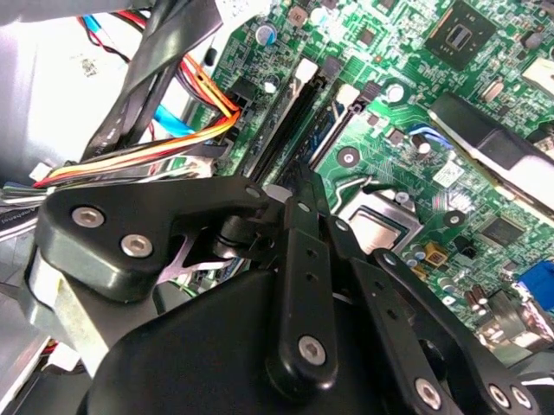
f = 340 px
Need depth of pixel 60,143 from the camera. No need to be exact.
8 in
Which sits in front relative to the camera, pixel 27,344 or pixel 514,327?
Pixel 27,344
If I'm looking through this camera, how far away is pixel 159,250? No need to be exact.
3 in
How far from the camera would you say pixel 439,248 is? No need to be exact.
8 in
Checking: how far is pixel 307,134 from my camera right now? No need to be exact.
7 in
